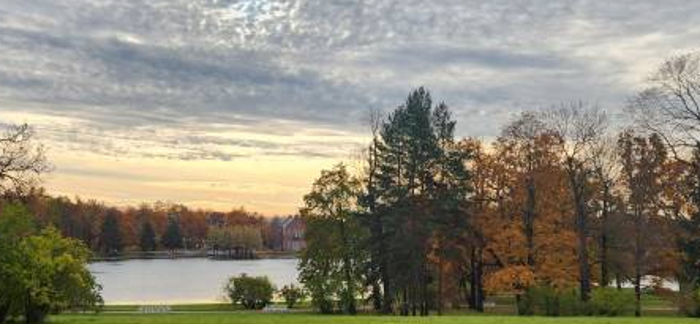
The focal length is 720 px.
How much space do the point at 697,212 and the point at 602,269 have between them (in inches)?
390

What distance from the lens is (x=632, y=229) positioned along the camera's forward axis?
41000 mm

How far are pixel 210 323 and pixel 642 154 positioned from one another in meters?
29.3

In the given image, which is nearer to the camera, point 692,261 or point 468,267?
point 692,261

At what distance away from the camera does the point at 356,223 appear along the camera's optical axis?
143 ft

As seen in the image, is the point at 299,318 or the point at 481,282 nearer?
the point at 299,318

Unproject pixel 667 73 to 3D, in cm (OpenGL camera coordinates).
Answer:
(1541, 435, -3574)

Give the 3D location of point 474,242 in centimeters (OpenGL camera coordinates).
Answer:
(725, -468, -4280)

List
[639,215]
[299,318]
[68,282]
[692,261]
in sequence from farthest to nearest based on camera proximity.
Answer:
[639,215] → [692,261] → [299,318] → [68,282]

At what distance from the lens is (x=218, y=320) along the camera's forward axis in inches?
1054

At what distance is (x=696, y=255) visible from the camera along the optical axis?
1362 inches

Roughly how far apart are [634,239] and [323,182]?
57.9ft

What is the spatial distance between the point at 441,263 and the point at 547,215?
6.48 m

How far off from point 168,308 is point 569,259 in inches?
906

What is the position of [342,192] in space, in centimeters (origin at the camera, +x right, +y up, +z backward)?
(-51, -178, -4342)

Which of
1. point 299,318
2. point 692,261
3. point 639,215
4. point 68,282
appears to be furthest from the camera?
point 639,215

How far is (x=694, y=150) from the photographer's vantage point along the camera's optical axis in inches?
1442

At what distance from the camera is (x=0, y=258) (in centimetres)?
2285

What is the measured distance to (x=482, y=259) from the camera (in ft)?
145

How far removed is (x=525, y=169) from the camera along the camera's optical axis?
41.5 m

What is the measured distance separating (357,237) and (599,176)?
47.2 feet

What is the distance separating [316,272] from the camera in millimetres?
41564

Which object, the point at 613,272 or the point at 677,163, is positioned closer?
the point at 677,163
